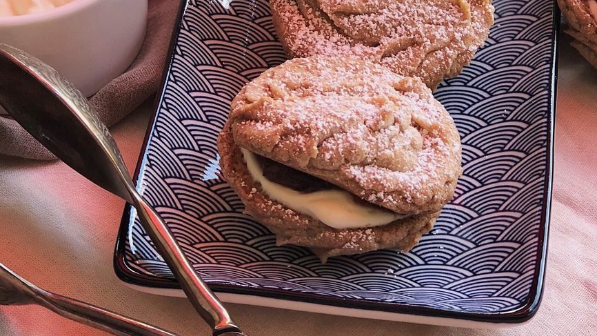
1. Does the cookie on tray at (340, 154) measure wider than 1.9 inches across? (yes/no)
Yes.
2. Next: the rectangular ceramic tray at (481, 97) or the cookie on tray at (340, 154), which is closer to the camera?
The cookie on tray.
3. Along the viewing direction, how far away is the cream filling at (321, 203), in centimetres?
40.6 centimetres.
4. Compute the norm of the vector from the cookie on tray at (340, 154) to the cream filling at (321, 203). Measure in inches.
0.6 inches.
